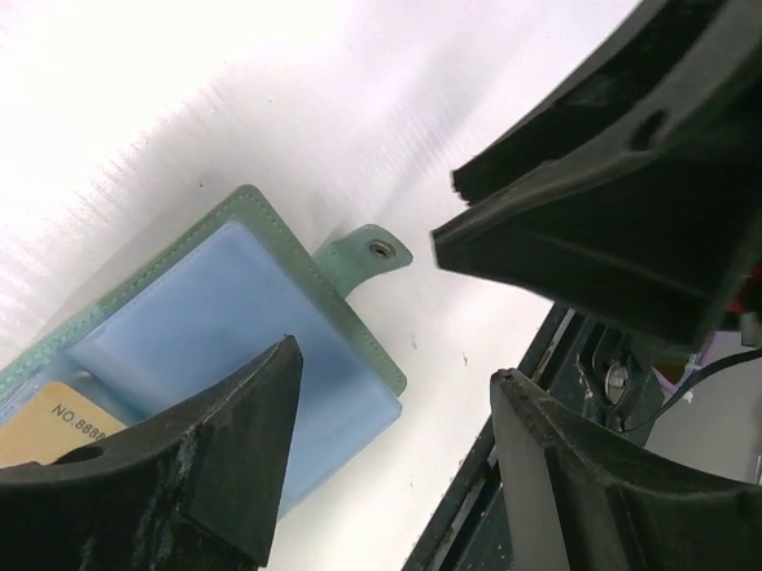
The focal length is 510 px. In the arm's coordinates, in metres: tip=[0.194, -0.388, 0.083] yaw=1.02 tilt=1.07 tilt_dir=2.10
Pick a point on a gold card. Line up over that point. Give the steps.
Gold card: at (58, 421)
Spot straight below the gripper: (330, 371)
Gap right in the picture ≈ -0.078 m
Gap up in the picture ≈ -0.010 m
Picture right, in the arm's axes = (cos(yaw), sin(yaw)) = (cos(1.02), sin(1.02)) = (0.523, 0.852)
Picture up, in the arm's axes = (-sin(yaw), cos(yaw)) = (-0.852, 0.523)
Move = gap right × picture right + gap up × picture up = -0.078 × (0.523, 0.852) + (-0.010) × (-0.852, 0.523) = (-0.032, -0.072) m
New position = tip + move = (0.194, -0.388) + (-0.032, -0.072) = (0.162, -0.460) m
Distance to move = √((-0.032)² + (-0.072)²) = 0.079 m
Lined up to begin with (within 0.02 m)? 0.079 ≥ 0.02, so no
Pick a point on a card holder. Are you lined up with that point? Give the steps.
Card holder: at (237, 285)
Spot straight below the gripper: (330, 371)
Gap right in the picture ≈ -0.031 m
Gap up in the picture ≈ 0.029 m
Picture right, in the arm's axes = (cos(yaw), sin(yaw)) = (cos(1.02), sin(1.02)) = (0.523, 0.852)
Picture up, in the arm's axes = (-sin(yaw), cos(yaw)) = (-0.852, 0.523)
Move = gap right × picture right + gap up × picture up = -0.031 × (0.523, 0.852) + 0.029 × (-0.852, 0.523) = (-0.041, -0.011) m
New position = tip + move = (0.194, -0.388) + (-0.041, -0.011) = (0.153, -0.399) m
Distance to move = √((-0.041)² + (-0.011)²) = 0.042 m
Lined up (within 0.02 m)? 0.042 ≥ 0.02, so no
